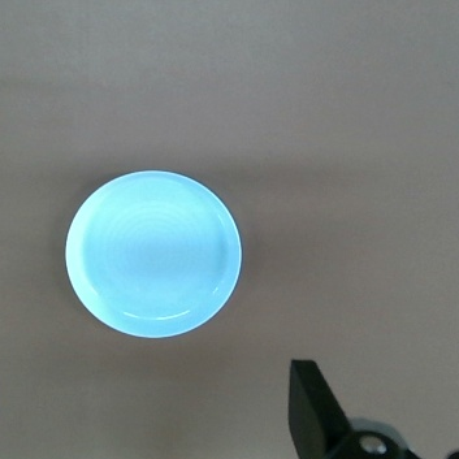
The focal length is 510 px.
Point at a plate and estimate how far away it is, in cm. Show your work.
Pixel: (152, 252)
Opposite edges: (93, 314), (214, 194)
Apparent span = √((214 - 93)² + (314 - 194)²) = 170 px
Actual span ≈ 18.6 cm
Distance from the camera = focal length · actual span / apparent span = 510 · 18.6 / 170 = 55.8 cm
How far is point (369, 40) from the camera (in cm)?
50.8
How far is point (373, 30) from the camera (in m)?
0.506
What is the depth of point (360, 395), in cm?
58.6
